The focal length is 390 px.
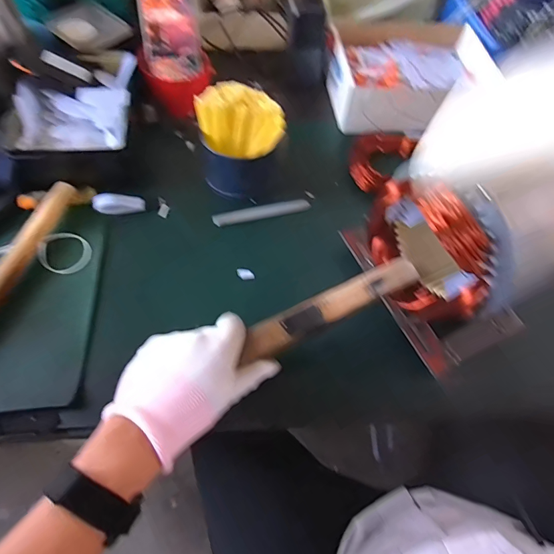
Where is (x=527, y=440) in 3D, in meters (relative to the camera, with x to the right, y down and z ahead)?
(0.279, 0.182, 0.432)

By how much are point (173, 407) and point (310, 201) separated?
34.8 centimetres

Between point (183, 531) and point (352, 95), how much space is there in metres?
1.084

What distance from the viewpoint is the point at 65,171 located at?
0.505 m

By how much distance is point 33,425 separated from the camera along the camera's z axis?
38.0 centimetres

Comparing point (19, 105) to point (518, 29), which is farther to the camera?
point (518, 29)

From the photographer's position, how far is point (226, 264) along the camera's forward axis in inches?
19.23

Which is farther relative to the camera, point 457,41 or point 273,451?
point 457,41

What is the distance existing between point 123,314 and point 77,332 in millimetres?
51

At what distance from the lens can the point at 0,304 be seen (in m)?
0.426

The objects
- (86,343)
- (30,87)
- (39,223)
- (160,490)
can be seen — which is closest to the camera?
(86,343)

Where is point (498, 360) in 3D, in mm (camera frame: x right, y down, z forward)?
(257, 97, 451)

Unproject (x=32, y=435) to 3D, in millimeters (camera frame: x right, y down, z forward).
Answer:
(-240, 155, 380)

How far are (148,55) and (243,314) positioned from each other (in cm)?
43.6

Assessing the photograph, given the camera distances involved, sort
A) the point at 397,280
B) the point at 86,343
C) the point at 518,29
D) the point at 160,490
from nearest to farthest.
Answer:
1. the point at 397,280
2. the point at 86,343
3. the point at 518,29
4. the point at 160,490

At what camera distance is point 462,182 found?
0.163 m

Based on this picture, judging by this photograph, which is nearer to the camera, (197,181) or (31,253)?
(31,253)

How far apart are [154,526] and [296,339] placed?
2.972ft

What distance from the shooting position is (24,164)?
48.3 cm

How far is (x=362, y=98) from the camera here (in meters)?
0.557

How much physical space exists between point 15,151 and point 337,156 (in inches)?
17.11

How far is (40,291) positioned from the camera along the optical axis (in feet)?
1.458

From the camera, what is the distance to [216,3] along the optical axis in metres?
0.740
